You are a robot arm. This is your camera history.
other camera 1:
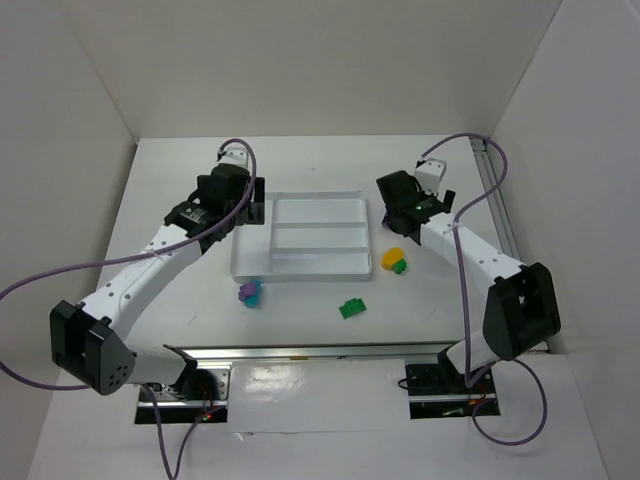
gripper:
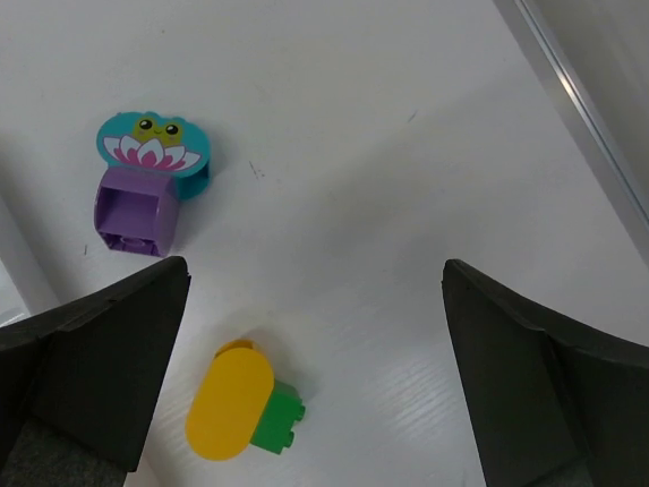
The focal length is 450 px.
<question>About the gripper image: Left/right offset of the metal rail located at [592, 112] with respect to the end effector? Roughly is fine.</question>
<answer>23 cm to the right</answer>
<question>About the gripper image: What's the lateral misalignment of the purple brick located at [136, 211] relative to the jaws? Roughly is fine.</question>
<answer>10 cm to the left</answer>
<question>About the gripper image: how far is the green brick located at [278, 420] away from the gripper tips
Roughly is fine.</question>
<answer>15 cm</answer>
